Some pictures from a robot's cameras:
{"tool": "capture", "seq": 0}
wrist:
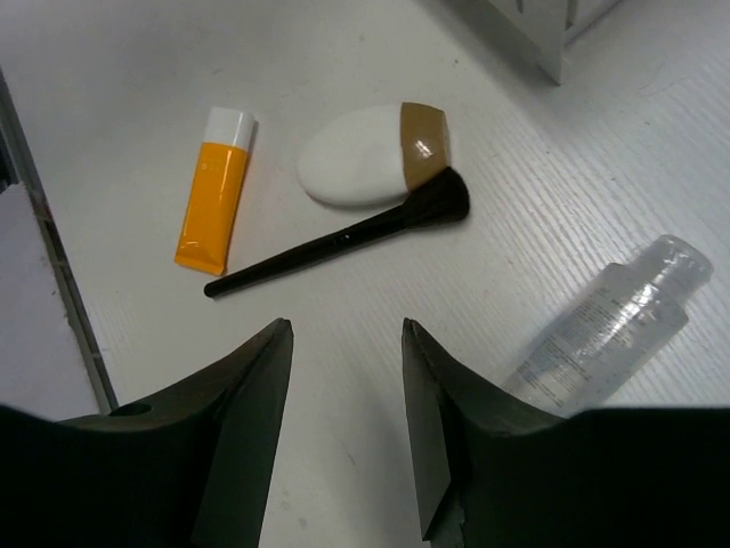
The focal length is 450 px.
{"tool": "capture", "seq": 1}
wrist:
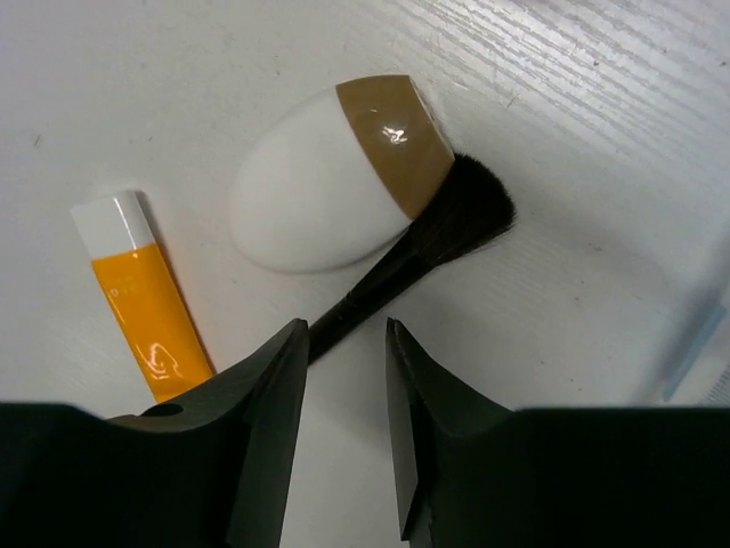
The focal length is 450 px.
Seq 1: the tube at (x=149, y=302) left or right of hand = left
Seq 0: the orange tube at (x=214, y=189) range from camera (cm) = 31.2
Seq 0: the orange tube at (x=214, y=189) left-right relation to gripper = left
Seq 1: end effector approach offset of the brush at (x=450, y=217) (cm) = 4.1
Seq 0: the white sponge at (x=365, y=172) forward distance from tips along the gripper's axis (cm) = 13.5
